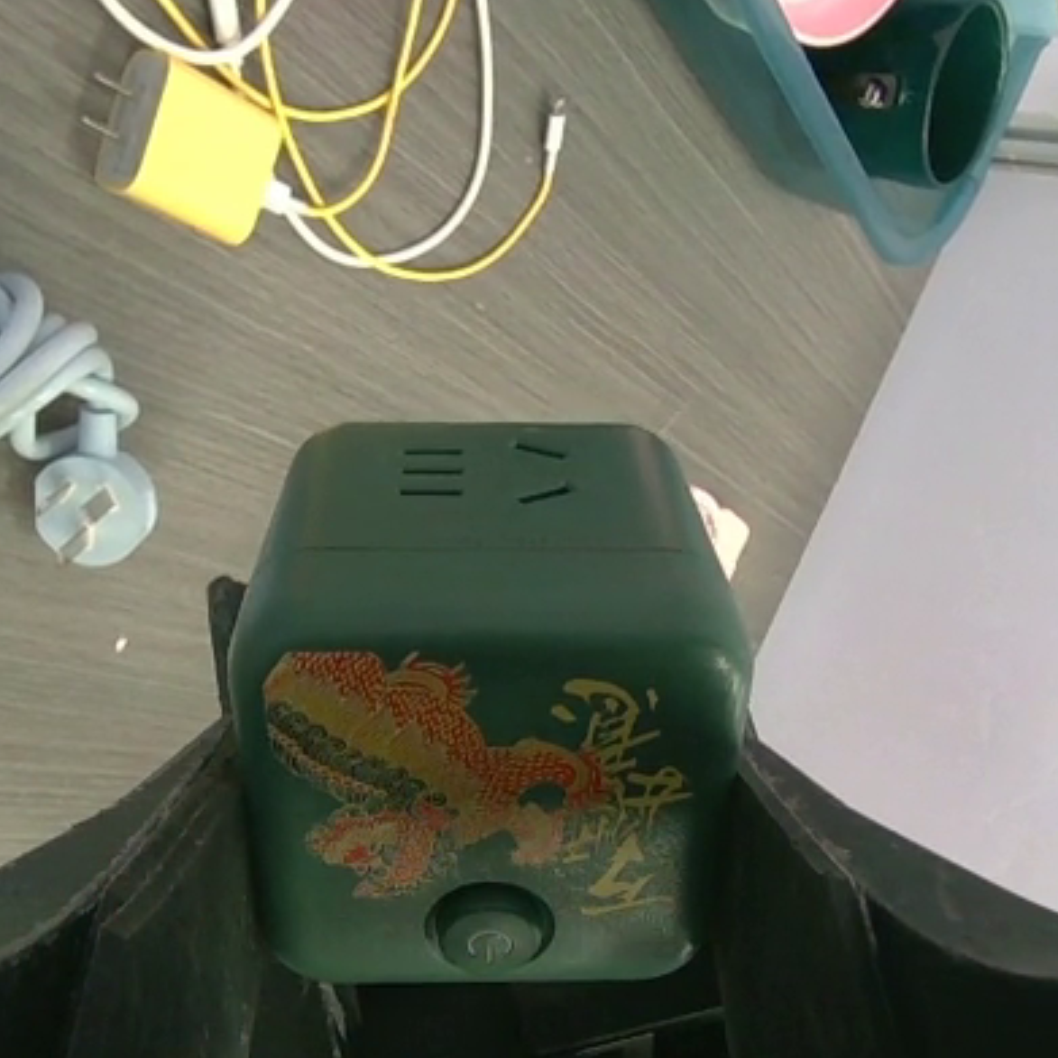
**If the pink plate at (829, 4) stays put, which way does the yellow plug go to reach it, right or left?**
Right.

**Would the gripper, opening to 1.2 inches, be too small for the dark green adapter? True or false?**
True.

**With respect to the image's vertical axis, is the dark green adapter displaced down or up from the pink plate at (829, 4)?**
Down.

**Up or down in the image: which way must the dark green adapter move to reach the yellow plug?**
Up.

